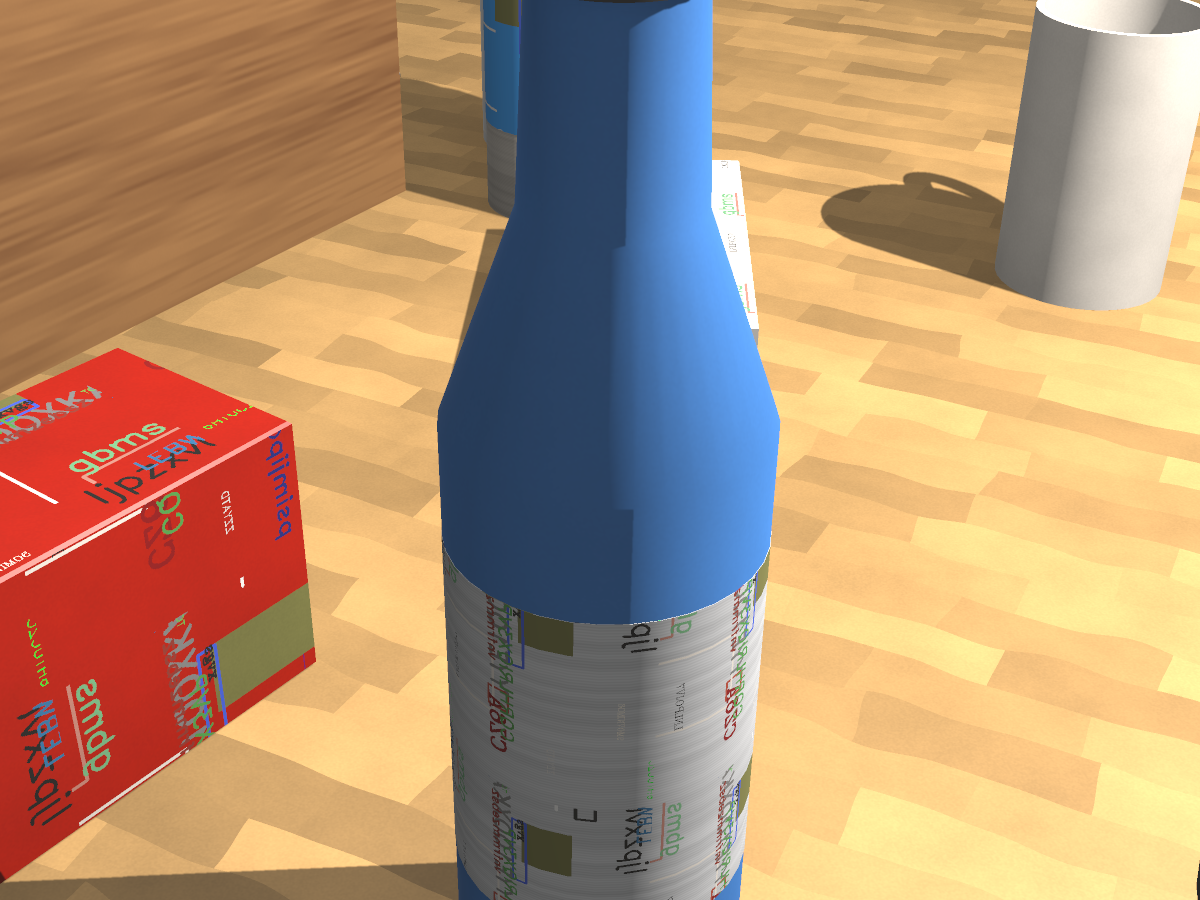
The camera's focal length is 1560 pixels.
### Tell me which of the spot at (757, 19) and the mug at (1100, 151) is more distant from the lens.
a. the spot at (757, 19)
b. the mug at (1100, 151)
a. the spot at (757, 19)

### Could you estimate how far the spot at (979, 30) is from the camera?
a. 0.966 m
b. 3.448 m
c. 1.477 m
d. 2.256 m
a. 0.966 m

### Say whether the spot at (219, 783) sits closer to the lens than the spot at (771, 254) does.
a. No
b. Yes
b. Yes

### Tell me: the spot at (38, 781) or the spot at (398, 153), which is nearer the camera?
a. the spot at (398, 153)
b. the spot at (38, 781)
b. the spot at (38, 781)

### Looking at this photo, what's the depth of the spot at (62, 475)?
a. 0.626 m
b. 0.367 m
b. 0.367 m

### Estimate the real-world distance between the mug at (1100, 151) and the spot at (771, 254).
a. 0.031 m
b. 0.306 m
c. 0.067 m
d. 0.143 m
d. 0.143 m

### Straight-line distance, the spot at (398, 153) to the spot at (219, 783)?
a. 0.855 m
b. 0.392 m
b. 0.392 m

